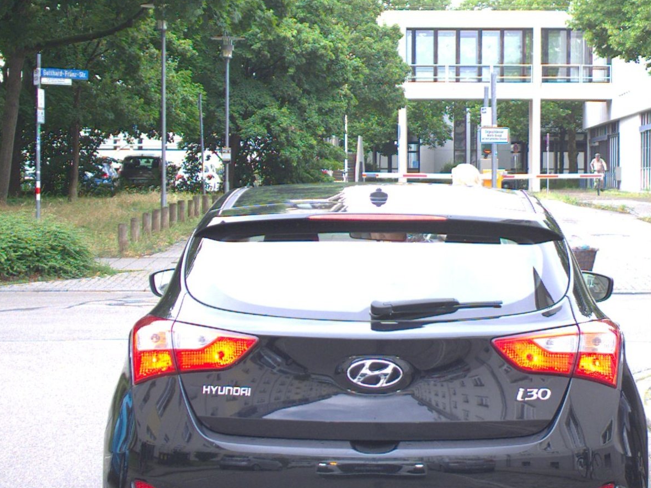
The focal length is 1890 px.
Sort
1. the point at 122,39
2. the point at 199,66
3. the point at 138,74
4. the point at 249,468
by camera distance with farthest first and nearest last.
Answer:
the point at 199,66, the point at 138,74, the point at 122,39, the point at 249,468

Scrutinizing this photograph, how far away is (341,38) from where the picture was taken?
59.0 m

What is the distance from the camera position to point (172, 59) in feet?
170

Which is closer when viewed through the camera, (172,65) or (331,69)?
(172,65)

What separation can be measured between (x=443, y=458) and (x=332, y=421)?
0.35m

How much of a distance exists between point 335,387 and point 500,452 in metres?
0.54

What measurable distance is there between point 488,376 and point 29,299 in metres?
17.5

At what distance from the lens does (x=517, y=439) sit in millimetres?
5688

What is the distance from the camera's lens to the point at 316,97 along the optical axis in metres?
59.3

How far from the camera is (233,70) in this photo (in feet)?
190

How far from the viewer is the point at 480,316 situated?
629cm

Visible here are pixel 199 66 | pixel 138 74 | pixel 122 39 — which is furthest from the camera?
pixel 199 66

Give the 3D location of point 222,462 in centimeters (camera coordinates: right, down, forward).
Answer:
(-31, 65, 572)

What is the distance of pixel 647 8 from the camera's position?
49.3 meters

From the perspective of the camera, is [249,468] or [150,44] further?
[150,44]

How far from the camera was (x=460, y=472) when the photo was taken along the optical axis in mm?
5640

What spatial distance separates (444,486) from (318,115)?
5351 centimetres

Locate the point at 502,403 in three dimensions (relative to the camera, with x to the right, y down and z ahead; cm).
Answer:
(53, 47, 560)

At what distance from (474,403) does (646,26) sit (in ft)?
146

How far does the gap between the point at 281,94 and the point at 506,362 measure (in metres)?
52.7

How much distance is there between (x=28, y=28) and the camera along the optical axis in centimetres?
3632

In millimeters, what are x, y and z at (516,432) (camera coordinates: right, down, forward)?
(571, 559, 5641)

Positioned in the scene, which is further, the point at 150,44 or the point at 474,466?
the point at 150,44
